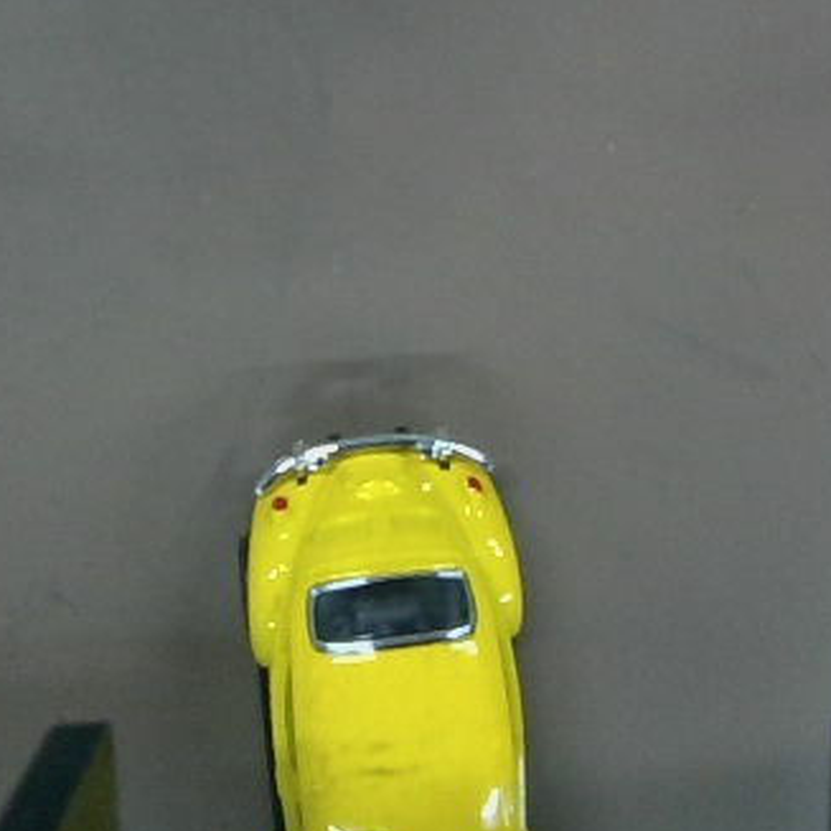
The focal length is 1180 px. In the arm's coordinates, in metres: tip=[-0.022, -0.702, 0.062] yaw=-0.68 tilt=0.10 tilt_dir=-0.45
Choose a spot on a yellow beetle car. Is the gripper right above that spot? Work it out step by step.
Yellow beetle car: pixel (382, 565)
Where the gripper would land: (445, 690)
Error right in the picture: about -0.008 m
Error up in the picture: about 0.018 m
Picture right, in the arm's axes = (cos(yaw), sin(yaw)) = (cos(-0.68), sin(-0.68)) = (0.778, -0.629)
Picture up, in the arm's axes = (-sin(yaw), cos(yaw)) = (0.629, 0.778)
Move = error right * picture right + error up * picture up = -0.008 * (0.778, -0.629) + 0.018 * (0.629, 0.778) = (0.005, 0.019) m
New position = tip + move = (-0.022, -0.702) + (0.005, 0.019) = (-0.017, -0.683) m
Length of the move = sqrt(0.005^2 + 0.019^2) = 0.01965 m
Lined up (within 0.02 m)? 0.01965 < 0.02, so yes
